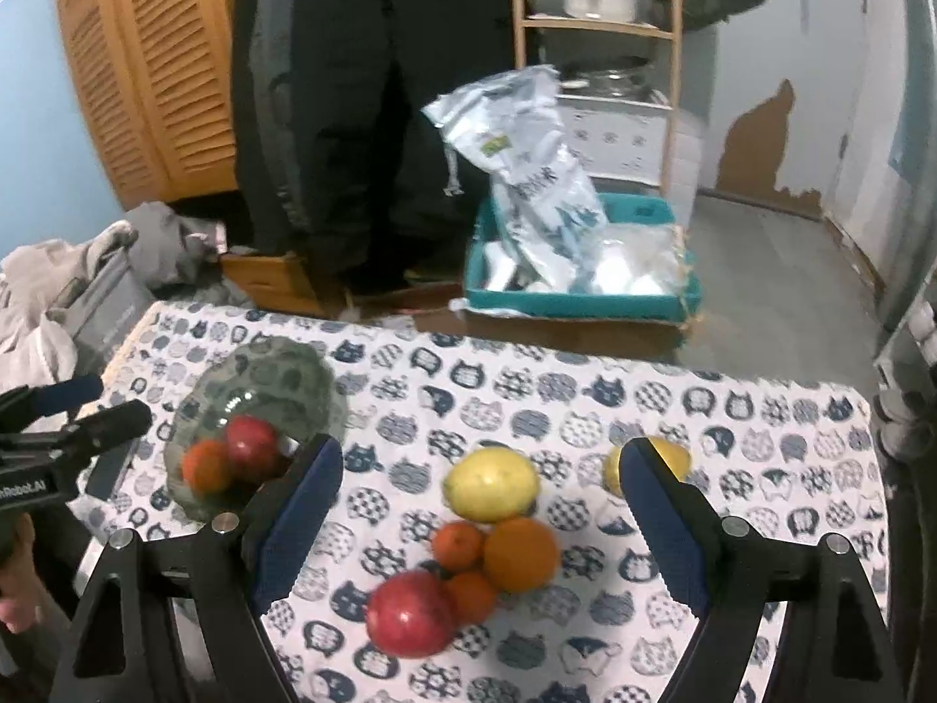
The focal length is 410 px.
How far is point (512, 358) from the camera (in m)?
0.44
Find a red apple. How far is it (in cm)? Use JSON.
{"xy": [410, 613], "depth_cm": 22.5}
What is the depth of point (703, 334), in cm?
95.1
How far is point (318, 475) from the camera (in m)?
0.10
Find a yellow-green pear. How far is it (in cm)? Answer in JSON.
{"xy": [494, 484], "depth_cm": 30.5}
